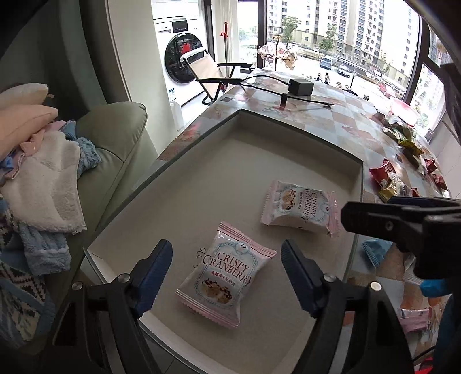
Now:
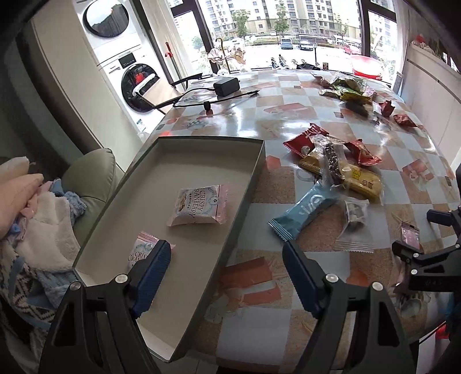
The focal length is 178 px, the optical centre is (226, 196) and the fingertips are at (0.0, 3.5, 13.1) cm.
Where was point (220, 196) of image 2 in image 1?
[330, 206]
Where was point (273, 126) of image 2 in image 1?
[354, 148]
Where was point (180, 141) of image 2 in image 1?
[266, 123]
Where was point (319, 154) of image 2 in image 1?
[395, 191]
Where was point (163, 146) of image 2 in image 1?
[240, 121]
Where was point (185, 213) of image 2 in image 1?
[295, 214]
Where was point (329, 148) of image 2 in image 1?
[405, 189]
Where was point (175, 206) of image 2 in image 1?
[273, 201]
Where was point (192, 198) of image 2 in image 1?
[303, 199]
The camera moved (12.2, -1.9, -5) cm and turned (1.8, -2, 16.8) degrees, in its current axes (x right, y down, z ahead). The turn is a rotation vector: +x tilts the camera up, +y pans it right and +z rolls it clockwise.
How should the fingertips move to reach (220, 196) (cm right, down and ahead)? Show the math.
Same point in image 1: (330, 206)
Lens distortion: too large to triangulate
Estimated depth ≈ 20.9 cm
Right of the camera = (x - centre x) × depth / focal length = (220 - 226) × 20.9 / 178 = -0.7 cm
Down from the camera = (y - centre y) × depth / focal length = (196 - 196) × 20.9 / 178 = 0.0 cm
From the fingertips = (right, down, depth) - fingertips = (-0.7, 0.0, 20.9) - (0.0, 3.5, 13.1) = (-0.7, -3.5, 7.8) cm
Between the fingers? no
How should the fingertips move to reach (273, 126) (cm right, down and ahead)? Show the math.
Same point in image 1: (354, 148)
Lens distortion: too large to triangulate
Estimated depth ≈ 30.2 cm
Right of the camera ≈ 8.8 cm
Down from the camera ≈ -12.9 cm
From the fingertips = (right, down, depth) - fingertips = (8.8, -12.9, 30.2) - (0.0, 3.5, 13.1) = (8.8, -16.4, 17.1) cm
Between the fingers? no
